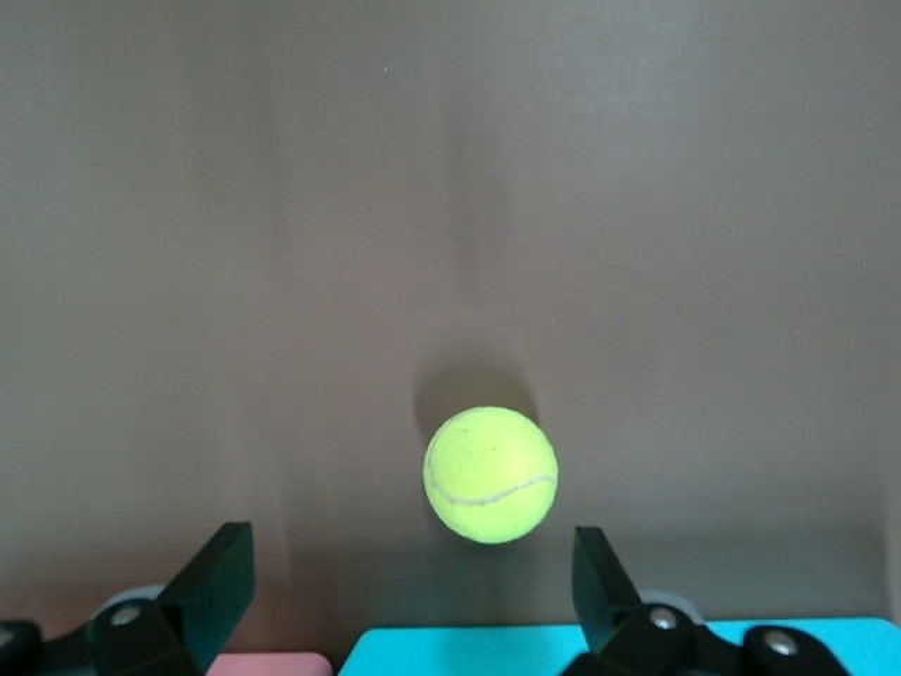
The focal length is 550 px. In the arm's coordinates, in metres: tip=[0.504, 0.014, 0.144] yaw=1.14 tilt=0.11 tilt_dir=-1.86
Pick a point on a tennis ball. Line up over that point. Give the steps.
Tennis ball: at (489, 472)
Going straight down, the gripper lands at: (451, 441)
Error right in the picture: about 0.018 m
Error up in the picture: about -0.010 m
Picture right, in the arm's axes = (cos(yaw), sin(yaw)) = (cos(1.14), sin(1.14)) = (0.418, 0.909)
Picture up, in the arm's axes = (-sin(yaw), cos(yaw)) = (-0.909, 0.418)
Move = error right * picture right + error up * picture up = 0.018 * (0.418, 0.909) + (-0.010) * (-0.909, 0.418) = (0.017, 0.012) m
New position = tip + move = (0.504, 0.014) + (0.017, 0.012) = (0.521, 0.026) m
Distance to move = sqrt(0.017^2 + 0.012^2) = 0.021 m
Lined up before moving (within 0.02 m)? 0.021 >= 0.02, so no
